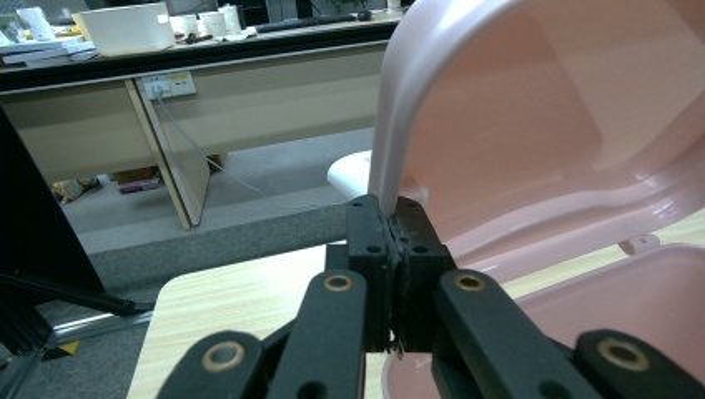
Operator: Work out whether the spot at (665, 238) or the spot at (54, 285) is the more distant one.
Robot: the spot at (54, 285)
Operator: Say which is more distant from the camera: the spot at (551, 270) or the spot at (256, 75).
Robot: the spot at (256, 75)
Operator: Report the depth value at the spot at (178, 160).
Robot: 149 centimeters
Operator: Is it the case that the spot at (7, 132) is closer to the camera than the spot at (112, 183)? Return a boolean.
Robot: true
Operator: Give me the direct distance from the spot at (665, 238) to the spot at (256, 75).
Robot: 131 centimeters
